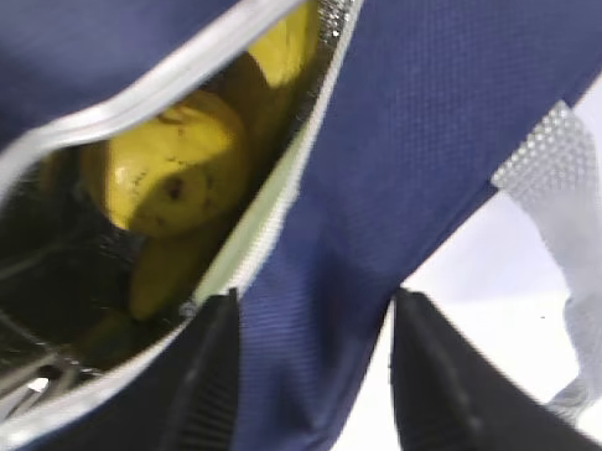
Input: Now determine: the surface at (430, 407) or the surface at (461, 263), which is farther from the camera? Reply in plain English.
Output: It's the surface at (461, 263).
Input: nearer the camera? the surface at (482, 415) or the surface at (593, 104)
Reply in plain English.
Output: It's the surface at (482, 415).
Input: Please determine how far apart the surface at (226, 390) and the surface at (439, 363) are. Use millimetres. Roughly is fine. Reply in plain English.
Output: ~38 millimetres
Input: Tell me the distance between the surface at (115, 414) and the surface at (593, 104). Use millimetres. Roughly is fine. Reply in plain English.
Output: About 307 millimetres, straight-line.
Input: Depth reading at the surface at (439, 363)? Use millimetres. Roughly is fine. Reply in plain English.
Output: The camera is 90 millimetres from the surface at (439, 363).
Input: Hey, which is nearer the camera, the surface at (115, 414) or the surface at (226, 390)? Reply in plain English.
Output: Should be the surface at (115, 414).
